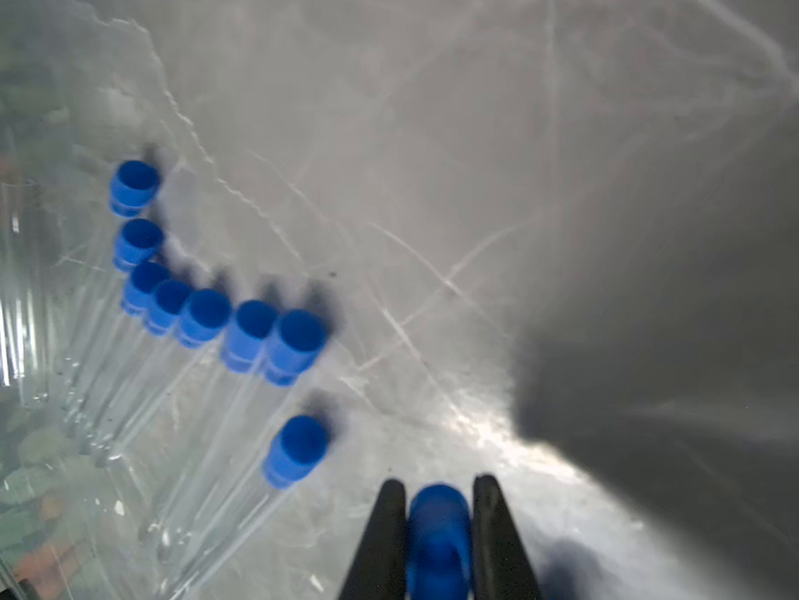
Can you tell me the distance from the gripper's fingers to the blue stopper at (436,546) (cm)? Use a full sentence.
Distance from the claw tips to the blue stopper at (436,546) is estimated at 1.2 centimeters.
